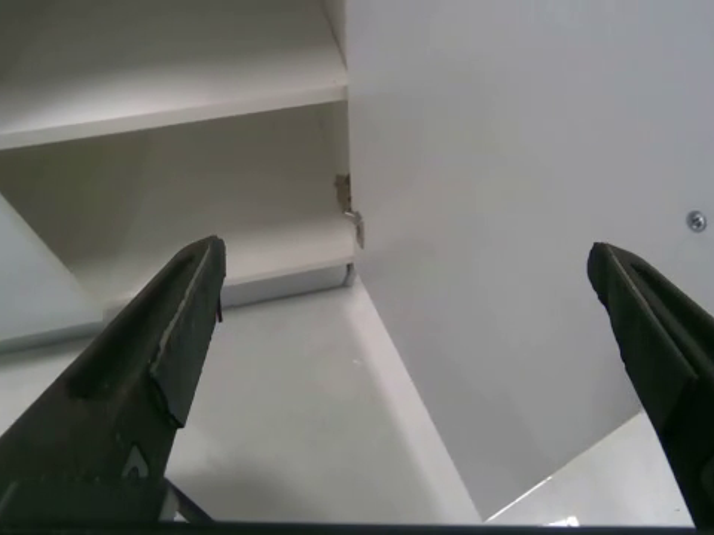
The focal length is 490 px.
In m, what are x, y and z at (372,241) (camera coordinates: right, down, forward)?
(0.019, -0.033, 0.608)

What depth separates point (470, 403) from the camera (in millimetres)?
456

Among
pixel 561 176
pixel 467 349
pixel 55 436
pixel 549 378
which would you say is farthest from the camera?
pixel 467 349

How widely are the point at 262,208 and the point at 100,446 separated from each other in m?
0.69

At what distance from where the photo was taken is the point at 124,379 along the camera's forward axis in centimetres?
8.2

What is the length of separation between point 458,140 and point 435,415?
1.171 ft

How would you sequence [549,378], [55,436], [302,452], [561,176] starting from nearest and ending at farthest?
[55,436] < [561,176] < [549,378] < [302,452]

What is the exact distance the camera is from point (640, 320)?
3.91 inches

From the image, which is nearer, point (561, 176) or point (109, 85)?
point (561, 176)

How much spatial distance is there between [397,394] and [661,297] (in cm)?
62.1

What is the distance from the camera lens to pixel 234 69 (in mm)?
506

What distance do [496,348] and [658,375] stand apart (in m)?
0.29

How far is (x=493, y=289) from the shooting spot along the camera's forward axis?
0.35 m

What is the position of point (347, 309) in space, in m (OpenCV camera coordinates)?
(-0.016, 0.066, 0.778)

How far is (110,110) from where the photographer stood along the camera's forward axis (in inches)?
18.67

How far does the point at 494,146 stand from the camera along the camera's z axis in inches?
11.39

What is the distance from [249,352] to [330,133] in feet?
1.15

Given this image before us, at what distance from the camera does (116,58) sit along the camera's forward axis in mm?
515

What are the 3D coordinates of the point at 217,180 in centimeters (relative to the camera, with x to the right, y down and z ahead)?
(-21.6, -13.6, 76.4)

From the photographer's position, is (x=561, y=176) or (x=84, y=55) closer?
(x=561, y=176)

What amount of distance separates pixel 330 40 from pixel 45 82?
11.47 inches

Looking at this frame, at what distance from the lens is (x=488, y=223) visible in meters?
0.33

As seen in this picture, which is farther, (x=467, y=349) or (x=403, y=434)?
(x=403, y=434)
